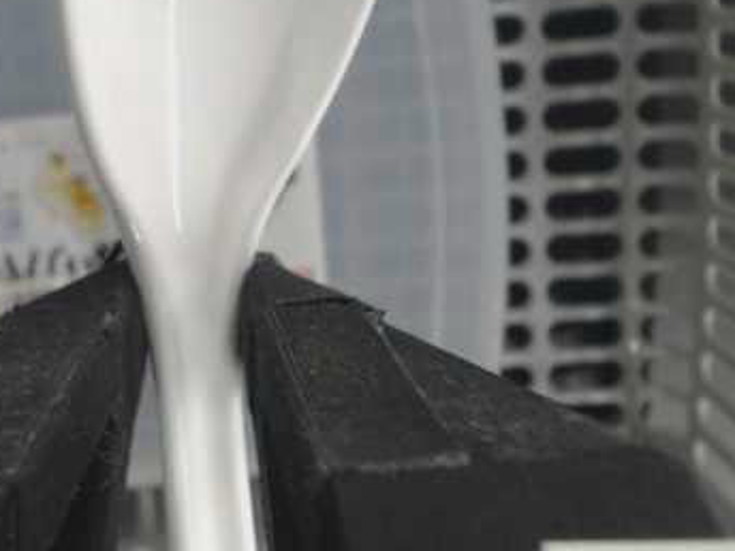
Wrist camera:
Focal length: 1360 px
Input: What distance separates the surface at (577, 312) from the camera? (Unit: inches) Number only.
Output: 17.6
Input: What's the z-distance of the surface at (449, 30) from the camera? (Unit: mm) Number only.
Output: 347
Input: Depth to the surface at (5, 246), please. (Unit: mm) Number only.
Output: 343
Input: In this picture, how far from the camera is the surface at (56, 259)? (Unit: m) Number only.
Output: 0.345
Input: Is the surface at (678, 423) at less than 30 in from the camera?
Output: Yep.
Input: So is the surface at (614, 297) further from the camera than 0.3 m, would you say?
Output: Yep.
